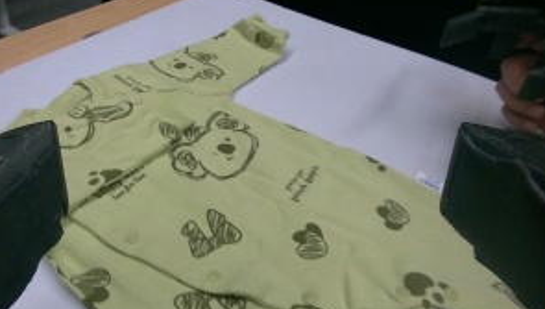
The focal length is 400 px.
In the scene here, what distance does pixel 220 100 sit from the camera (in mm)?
402

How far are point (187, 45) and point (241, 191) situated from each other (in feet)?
0.818

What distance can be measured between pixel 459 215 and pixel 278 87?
1.221ft

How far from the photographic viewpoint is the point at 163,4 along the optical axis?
0.616 m

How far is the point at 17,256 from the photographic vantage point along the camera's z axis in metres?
0.067

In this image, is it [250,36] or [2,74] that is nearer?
[2,74]

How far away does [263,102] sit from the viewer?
42.1 cm

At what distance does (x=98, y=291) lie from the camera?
0.229 meters

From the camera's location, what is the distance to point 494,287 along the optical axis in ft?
0.955

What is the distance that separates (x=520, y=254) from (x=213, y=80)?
0.381 metres

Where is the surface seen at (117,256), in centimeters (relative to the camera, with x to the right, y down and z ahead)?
(-10.1, 6.6, 25.0)

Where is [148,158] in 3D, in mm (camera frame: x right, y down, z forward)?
(-102, 3, 319)

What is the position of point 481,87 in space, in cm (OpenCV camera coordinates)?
(26.0, -8.4, 53.7)

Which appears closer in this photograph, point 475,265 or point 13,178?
point 13,178

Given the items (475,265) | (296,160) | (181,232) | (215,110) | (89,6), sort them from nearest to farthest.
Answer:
(181,232), (475,265), (296,160), (215,110), (89,6)

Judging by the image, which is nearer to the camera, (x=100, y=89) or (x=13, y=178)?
(x=13, y=178)

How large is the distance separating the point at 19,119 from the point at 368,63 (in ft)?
1.348

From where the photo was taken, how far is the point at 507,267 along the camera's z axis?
0.078 m

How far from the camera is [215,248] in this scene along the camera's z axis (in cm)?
27.1

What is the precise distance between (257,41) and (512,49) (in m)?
0.270

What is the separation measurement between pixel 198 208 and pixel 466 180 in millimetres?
232

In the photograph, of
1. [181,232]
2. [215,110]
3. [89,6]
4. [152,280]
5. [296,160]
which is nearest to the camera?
[152,280]

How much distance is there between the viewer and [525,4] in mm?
392
